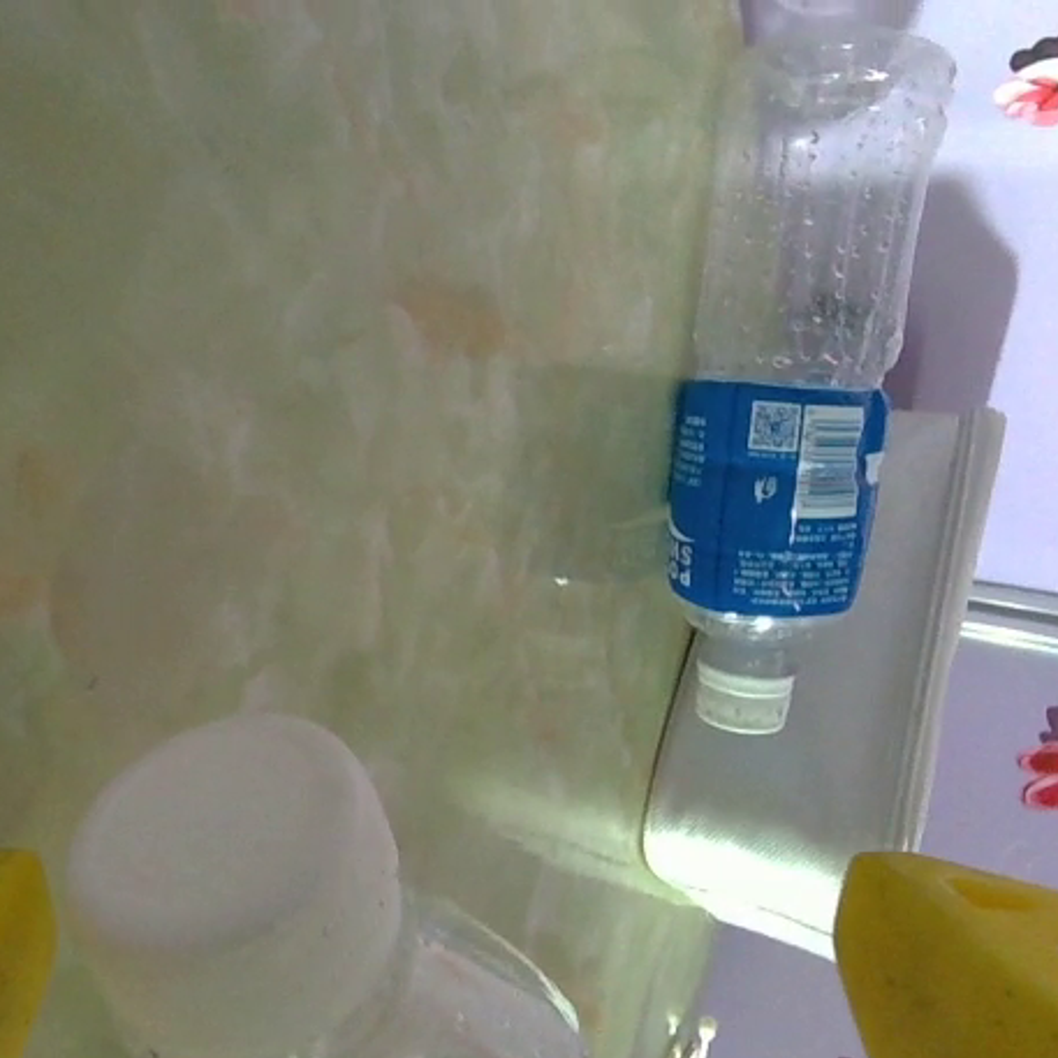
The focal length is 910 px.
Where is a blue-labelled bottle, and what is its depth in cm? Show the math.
Location: (834, 109)
Edge pixels: (697, 359), (881, 393)
Size in pixels = sqrt((881 - 697)^2 + (393 - 359)^2) = 187 px
Actual size ≈ 5.4 cm
Distance from the camera = focal length * actual size / size in pixels = 910 * 5.4 / 187 = 26.3 cm
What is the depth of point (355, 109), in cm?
13.0
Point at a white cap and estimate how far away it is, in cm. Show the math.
Location: (737, 704)
Edge pixels: (697, 693), (788, 709)
Size in pixels = sqrt((788 - 697)^2 + (709 - 693)^2) = 92 px
Actual size ≈ 3.0 cm
Distance from the camera = focal length * actual size / size in pixels = 910 * 3.0 / 92 = 29.7 cm
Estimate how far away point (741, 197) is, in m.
0.27
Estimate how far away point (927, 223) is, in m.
0.36
